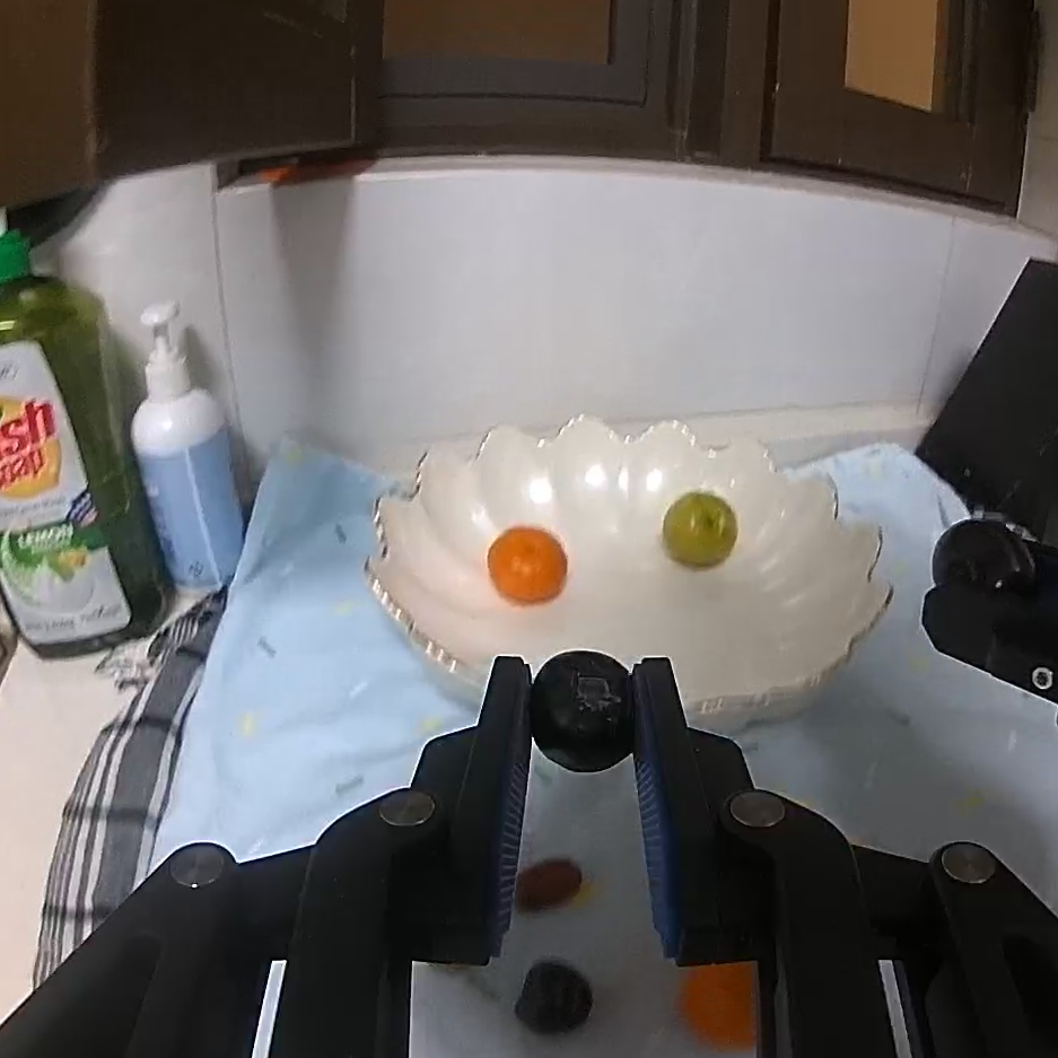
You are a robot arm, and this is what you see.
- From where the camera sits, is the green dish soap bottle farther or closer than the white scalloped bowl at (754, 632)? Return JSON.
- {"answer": "closer"}
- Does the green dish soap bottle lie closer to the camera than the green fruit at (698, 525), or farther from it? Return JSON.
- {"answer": "closer"}
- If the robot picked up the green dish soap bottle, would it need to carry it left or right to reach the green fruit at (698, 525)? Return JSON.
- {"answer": "right"}
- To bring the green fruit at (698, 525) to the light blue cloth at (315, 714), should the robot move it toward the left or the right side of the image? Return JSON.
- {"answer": "left"}
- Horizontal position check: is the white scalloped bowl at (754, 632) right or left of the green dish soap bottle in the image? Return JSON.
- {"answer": "right"}
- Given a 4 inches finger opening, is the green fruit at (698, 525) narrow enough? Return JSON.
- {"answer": true}
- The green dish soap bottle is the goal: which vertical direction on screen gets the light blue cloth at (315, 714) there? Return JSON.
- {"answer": "up"}
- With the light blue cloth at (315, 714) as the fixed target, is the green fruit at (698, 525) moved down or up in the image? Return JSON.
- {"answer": "down"}
